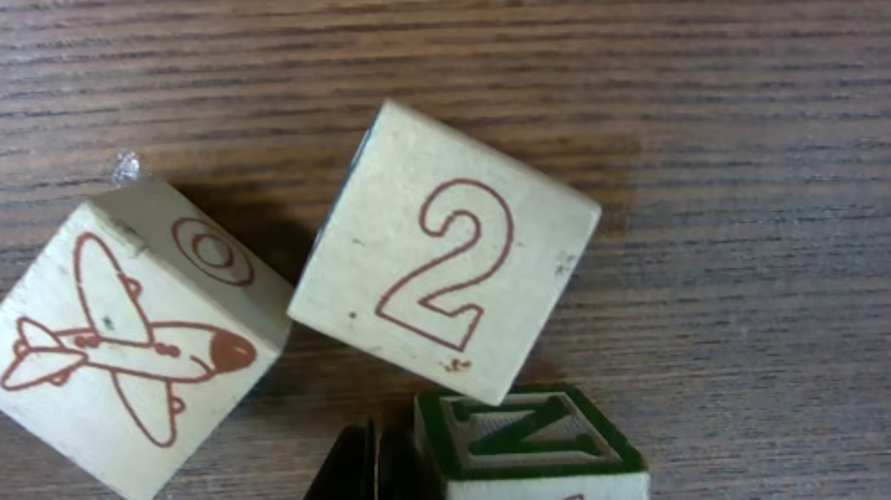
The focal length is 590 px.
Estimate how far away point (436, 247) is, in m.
0.071
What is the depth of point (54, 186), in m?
0.097
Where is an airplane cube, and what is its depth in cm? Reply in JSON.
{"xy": [123, 344], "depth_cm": 7.1}
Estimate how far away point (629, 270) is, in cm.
10.4
